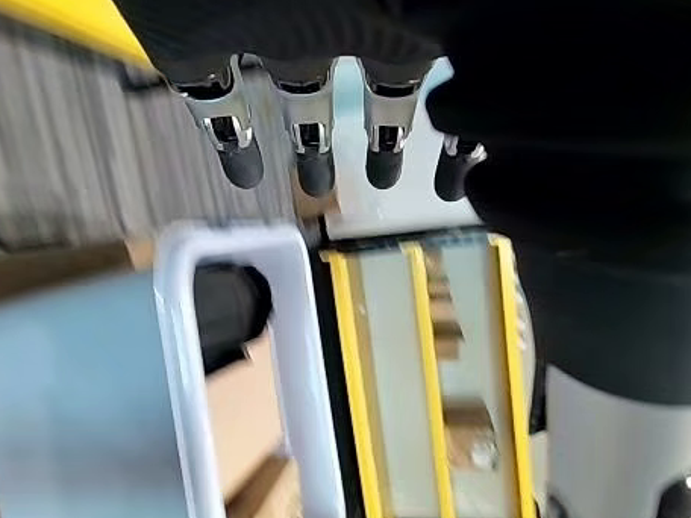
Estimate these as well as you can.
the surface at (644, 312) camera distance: 54 millimeters
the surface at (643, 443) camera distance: 62 millimeters
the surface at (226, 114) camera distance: 147 millimeters
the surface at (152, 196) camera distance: 892 millimeters
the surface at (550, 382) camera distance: 72 millimeters
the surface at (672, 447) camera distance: 61 millimeters
